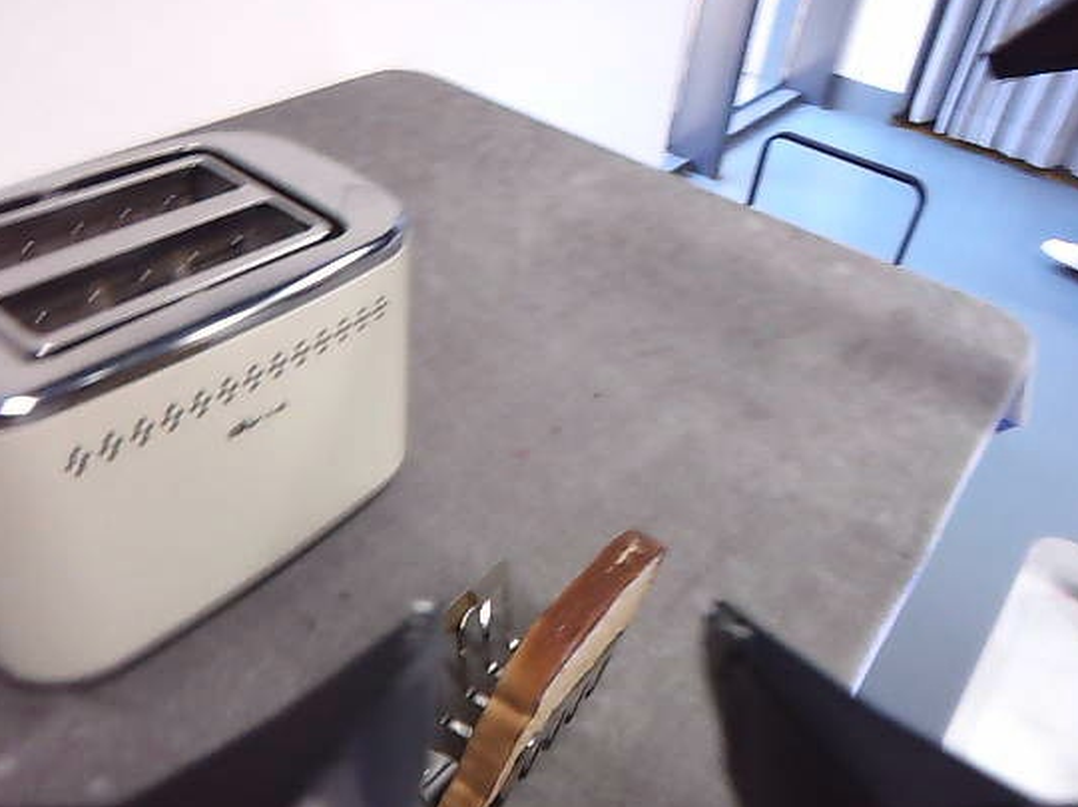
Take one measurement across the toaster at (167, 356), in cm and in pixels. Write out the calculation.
Actual size ≈ 26.0 cm
Edges: (166, 138), (170, 638)
Size in pixels = √((170 - 166)² + (638 - 138)²) = 500 px
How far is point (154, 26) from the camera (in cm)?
82.1
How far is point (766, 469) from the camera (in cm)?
62.9
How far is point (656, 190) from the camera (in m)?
0.935
